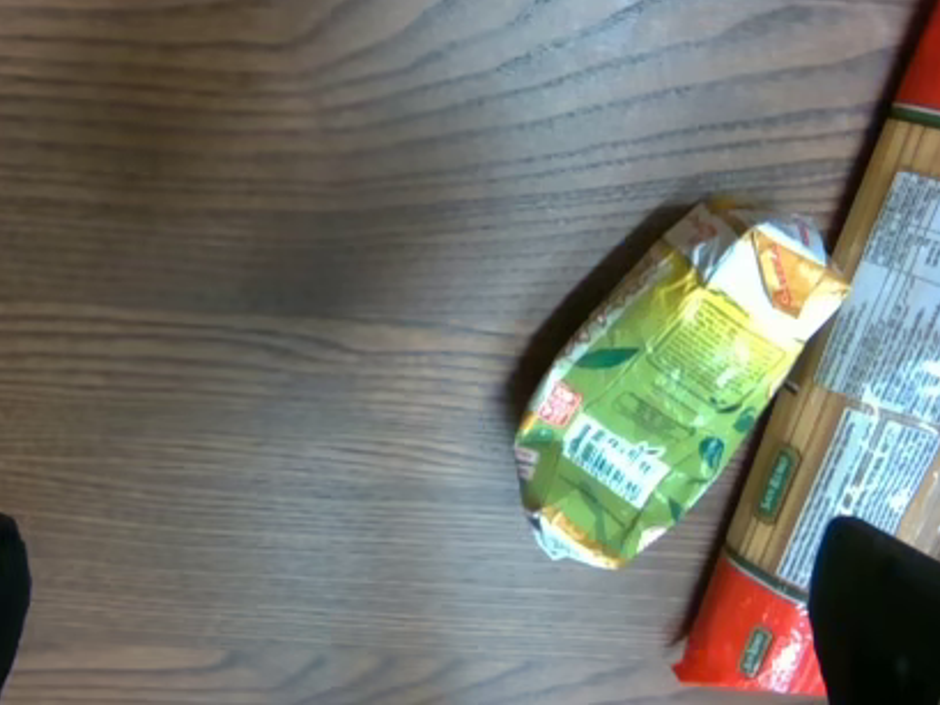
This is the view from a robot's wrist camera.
From where the picture was taken, the green packet is about twenty-four centimetres away.
The length of the green packet is about fourteen centimetres.
For the green packet, the width is six centimetres.
